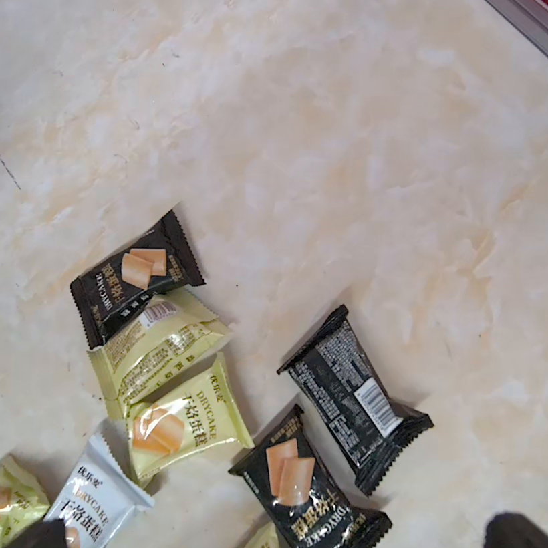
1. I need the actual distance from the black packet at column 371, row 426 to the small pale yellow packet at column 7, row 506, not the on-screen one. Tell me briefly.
22.0 cm
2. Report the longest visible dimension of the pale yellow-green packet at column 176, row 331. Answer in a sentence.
It comes to about 7.8 cm.
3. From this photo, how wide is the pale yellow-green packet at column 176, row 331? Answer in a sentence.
That'd be about 4.2 cm.
